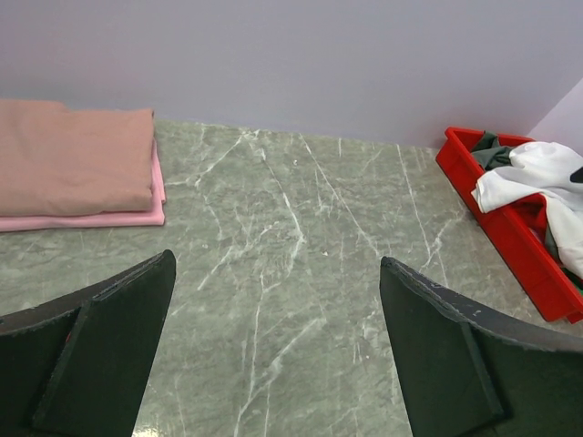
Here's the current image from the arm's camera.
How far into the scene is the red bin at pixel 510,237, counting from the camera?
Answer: ~63.6 centimetres
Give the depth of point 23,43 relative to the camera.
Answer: ~48.7 centimetres
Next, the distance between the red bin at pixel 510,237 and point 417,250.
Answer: ~18.5 centimetres
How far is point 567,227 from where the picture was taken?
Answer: ~56.4 centimetres
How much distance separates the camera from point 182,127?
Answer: ~62.3 centimetres
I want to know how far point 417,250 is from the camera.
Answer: ~60.3 centimetres
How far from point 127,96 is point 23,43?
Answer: ~14.3 centimetres
